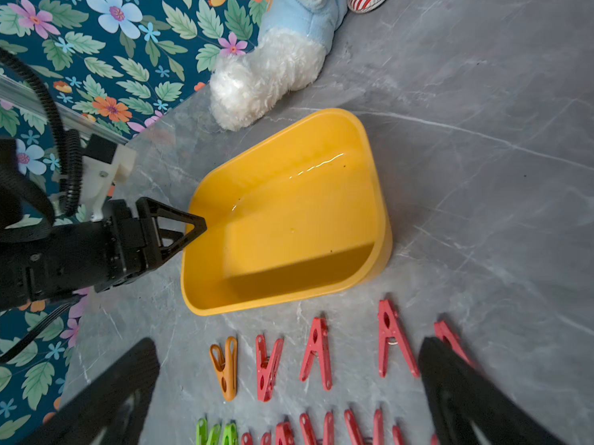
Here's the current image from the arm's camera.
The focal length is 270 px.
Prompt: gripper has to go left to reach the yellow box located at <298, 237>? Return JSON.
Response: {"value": false}

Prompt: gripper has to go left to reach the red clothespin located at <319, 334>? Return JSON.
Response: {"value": false}

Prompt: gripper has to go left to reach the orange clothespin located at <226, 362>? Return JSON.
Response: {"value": true}

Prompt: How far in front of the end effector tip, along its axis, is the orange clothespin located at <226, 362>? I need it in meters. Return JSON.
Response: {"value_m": 0.134}

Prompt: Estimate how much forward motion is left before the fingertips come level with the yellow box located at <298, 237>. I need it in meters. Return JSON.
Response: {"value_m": 0.198}

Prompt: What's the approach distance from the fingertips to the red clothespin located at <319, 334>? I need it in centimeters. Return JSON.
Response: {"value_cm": 11.4}

